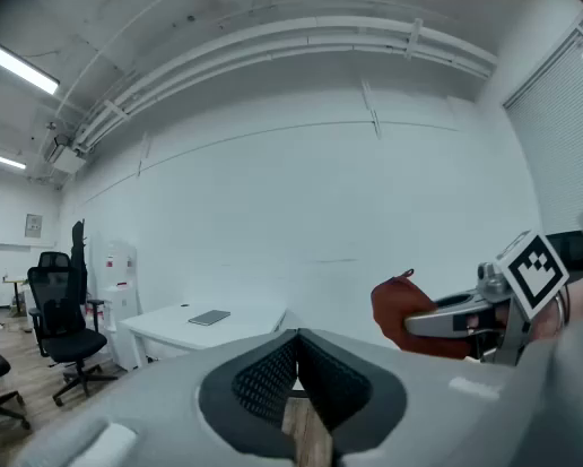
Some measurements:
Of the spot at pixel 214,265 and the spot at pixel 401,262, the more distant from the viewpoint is the spot at pixel 214,265.
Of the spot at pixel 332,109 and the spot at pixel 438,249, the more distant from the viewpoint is the spot at pixel 332,109.
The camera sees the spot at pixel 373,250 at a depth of 1073 mm.
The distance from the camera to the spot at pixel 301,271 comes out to 1143 mm.
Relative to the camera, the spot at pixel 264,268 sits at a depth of 1192 mm.
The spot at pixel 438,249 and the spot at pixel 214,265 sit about 1701 mm from each other.
